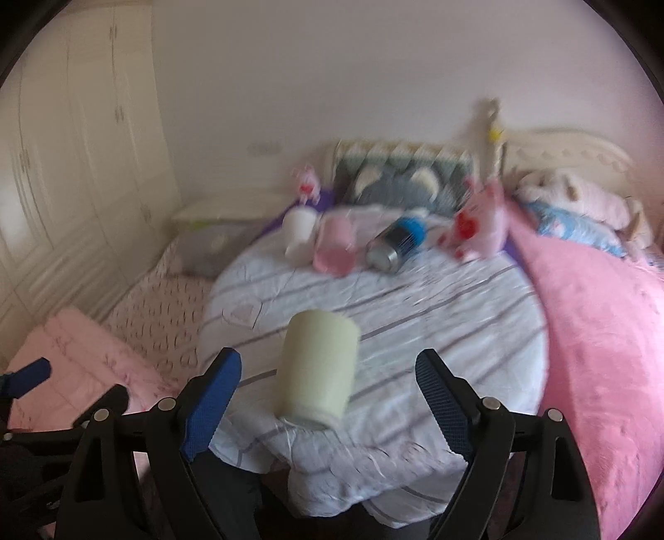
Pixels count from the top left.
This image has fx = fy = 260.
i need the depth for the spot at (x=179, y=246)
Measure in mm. 1259 millimetres
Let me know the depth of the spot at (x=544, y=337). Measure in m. 0.272 metres
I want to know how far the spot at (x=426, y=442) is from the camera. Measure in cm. 19.7 centimetres
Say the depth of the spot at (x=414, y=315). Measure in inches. 12.9 inches
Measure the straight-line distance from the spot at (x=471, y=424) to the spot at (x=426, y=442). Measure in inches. 7.0 inches
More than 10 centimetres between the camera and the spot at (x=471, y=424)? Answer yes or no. No
